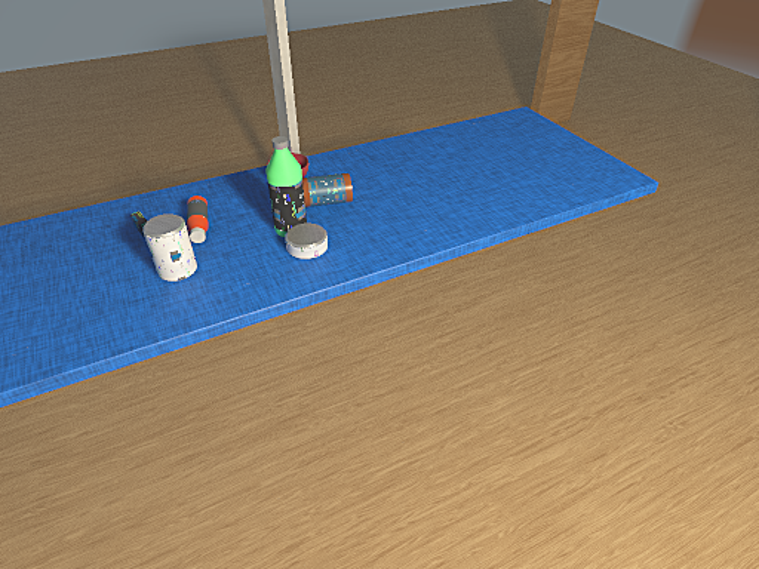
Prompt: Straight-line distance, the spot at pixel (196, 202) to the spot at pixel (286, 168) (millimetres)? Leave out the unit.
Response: 252

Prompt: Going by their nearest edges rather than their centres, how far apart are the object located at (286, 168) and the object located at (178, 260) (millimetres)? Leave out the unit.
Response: 178

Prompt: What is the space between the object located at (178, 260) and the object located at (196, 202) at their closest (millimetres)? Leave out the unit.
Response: 41

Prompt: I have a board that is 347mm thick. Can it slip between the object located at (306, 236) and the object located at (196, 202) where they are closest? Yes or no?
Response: No

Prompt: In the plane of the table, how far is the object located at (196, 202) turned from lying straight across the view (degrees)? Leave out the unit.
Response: 76

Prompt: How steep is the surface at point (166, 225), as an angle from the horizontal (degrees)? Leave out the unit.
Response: 2

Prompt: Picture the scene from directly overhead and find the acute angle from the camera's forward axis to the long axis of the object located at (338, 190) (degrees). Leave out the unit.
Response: 77

